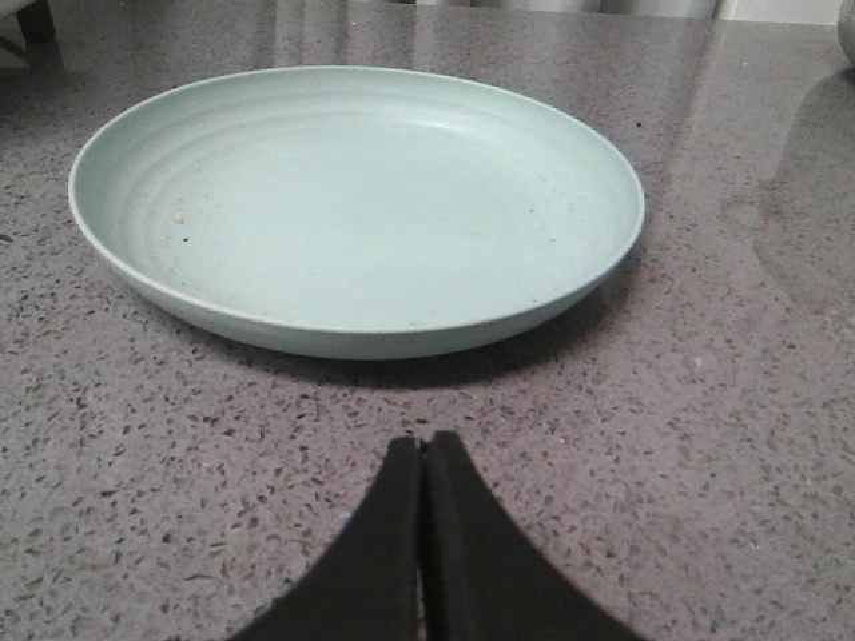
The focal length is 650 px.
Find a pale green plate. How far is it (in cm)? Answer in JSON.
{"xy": [356, 207], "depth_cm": 26.3}
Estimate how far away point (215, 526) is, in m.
0.151
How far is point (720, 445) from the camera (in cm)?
18.2
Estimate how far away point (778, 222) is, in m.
0.287
